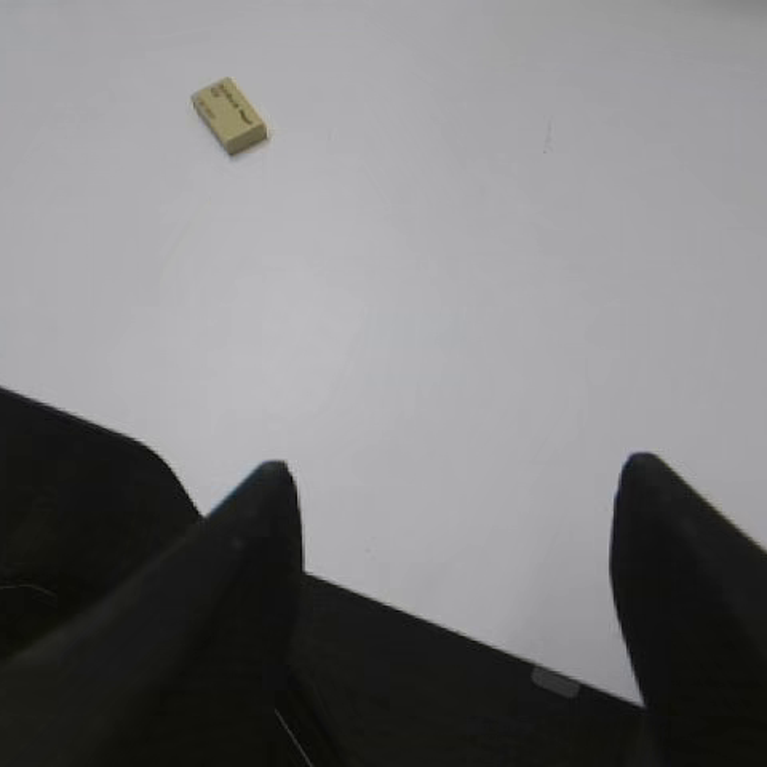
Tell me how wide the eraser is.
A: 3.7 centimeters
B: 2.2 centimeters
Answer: B
